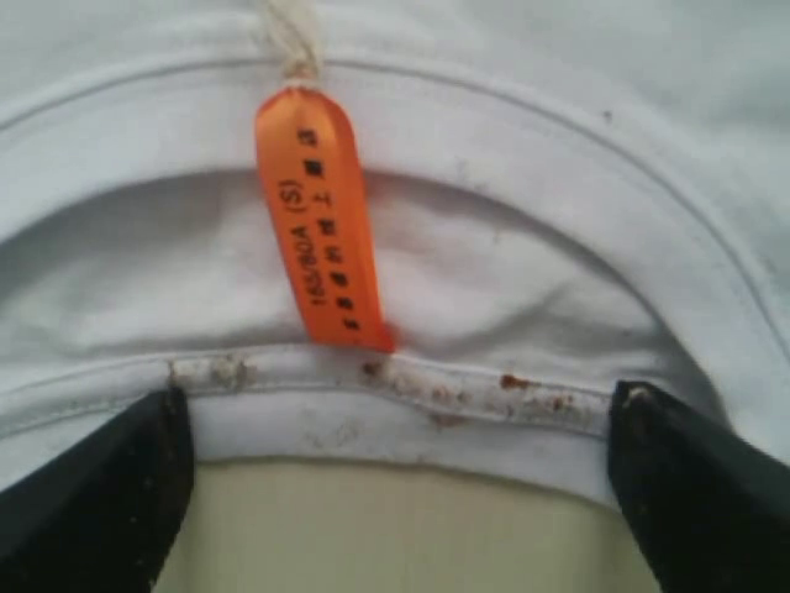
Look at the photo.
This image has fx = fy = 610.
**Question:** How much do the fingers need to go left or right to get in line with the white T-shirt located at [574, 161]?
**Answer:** 0.031 metres right

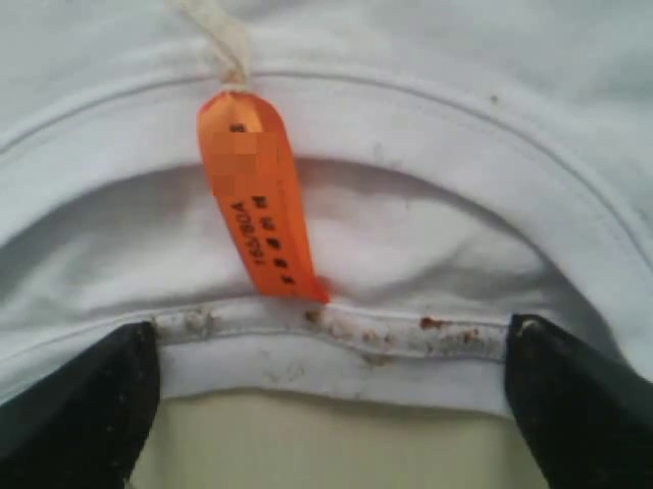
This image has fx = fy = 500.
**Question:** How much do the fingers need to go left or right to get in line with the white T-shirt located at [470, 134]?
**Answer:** 0.030 metres right

